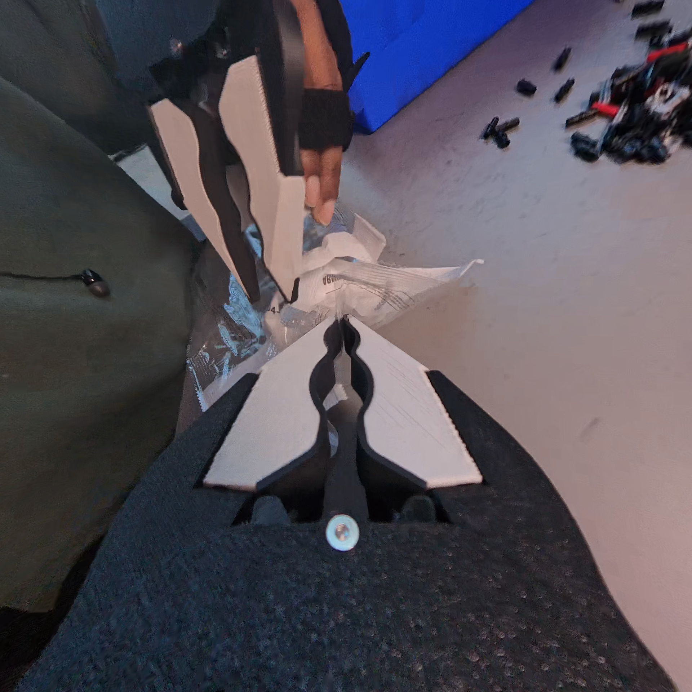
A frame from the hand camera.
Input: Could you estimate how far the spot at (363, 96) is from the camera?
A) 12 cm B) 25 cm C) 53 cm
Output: B)
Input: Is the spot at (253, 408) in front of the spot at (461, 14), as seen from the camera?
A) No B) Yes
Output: B)
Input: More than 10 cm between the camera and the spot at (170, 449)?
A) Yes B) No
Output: B)
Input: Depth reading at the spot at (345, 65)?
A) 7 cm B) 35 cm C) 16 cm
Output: C)
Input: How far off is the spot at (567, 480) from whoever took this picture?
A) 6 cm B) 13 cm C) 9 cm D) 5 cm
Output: B)
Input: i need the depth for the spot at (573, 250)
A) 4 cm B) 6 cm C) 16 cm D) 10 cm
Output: C)
